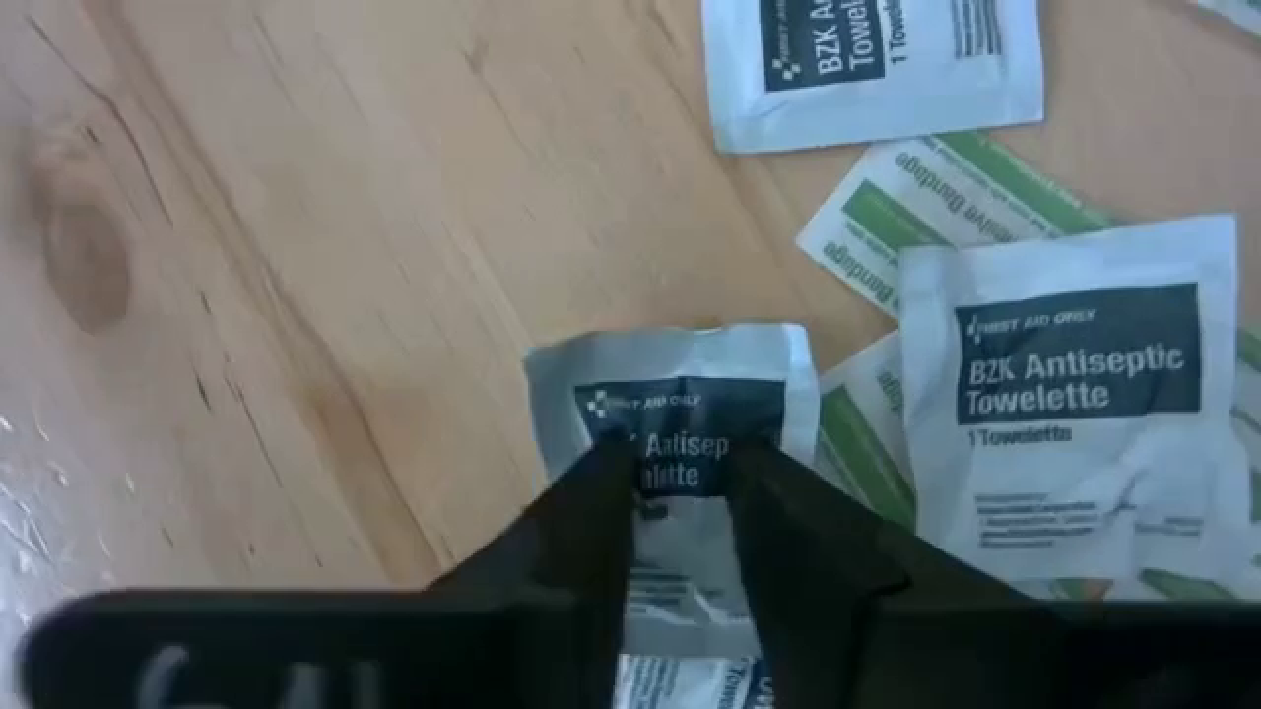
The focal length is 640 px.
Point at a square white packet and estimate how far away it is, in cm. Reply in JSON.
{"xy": [838, 71], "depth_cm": 8.5}
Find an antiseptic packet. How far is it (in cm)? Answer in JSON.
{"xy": [676, 390], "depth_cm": 9.5}
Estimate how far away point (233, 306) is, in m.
0.088
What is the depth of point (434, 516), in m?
0.087
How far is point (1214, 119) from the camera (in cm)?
8.2
